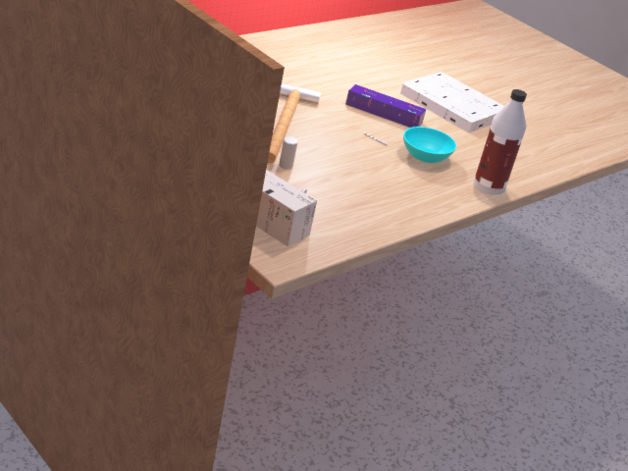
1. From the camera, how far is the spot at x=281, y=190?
The spot at x=281, y=190 sits about 1.79 meters away.
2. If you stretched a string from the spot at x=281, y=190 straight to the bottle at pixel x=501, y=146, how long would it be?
Looks like 0.50 meters.
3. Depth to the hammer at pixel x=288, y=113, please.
The hammer at pixel x=288, y=113 sits about 2.16 meters away.
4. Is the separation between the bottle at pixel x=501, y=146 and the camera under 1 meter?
No
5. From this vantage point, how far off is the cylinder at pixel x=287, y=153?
Maybe 1.99 meters.
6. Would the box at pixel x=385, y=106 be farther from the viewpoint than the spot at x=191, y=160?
Yes
